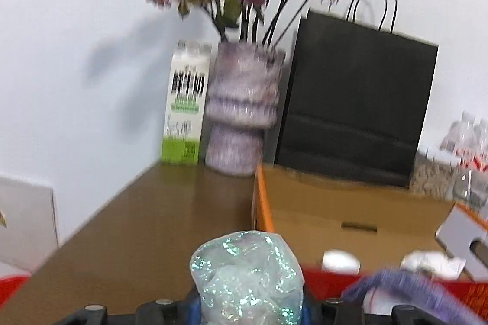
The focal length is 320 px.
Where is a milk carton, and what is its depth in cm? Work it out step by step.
Location: (185, 113)
Edge pixels: (166, 100), (204, 105)
Size in the image = sqrt((204 - 166)^2 + (105 - 100)^2) = 38 px
Actual size: about 7.1 cm
Distance from the camera = focal length * actual size / size in the image = 320 * 7.1 / 38 = 59.8 cm
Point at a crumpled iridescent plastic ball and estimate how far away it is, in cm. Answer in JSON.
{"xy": [247, 301], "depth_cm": 12.6}
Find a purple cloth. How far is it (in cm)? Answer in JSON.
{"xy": [421, 299], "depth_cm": 14.9}
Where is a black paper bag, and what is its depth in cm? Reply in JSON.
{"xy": [357, 100], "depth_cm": 53.6}
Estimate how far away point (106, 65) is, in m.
0.647
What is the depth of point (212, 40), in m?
0.614
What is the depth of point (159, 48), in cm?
62.7
